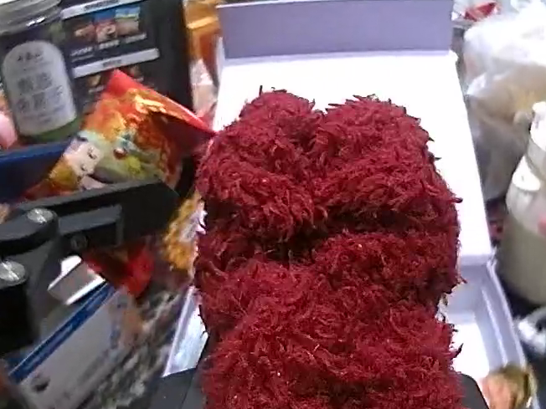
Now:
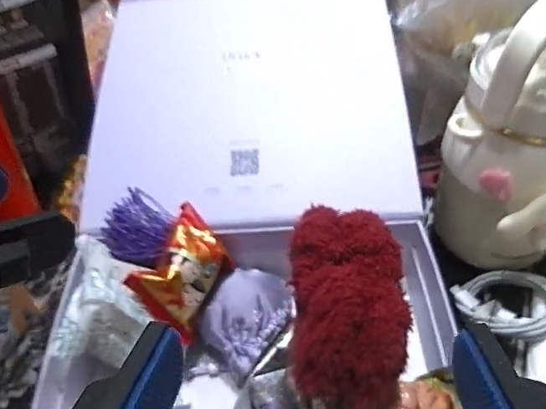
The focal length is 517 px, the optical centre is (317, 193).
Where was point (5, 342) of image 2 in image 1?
[114, 357]
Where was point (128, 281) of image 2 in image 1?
hidden
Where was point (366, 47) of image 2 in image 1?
[441, 113]
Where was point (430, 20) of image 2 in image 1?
[494, 90]
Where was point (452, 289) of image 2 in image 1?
[516, 320]
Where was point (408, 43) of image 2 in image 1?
[476, 111]
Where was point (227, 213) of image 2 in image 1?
hidden
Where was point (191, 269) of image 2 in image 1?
hidden
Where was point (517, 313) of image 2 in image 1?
out of view
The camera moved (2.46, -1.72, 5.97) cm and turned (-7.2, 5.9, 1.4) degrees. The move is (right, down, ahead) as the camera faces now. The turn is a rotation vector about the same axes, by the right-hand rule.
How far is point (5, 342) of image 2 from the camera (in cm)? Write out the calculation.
Same point in image 1: (114, 357)
Lens distortion: too large to triangulate
Depth ≈ 30.1 cm
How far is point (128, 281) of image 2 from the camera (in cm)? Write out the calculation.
Same point in image 1: hidden, so can't triangulate
Depth ≈ 26.7 cm
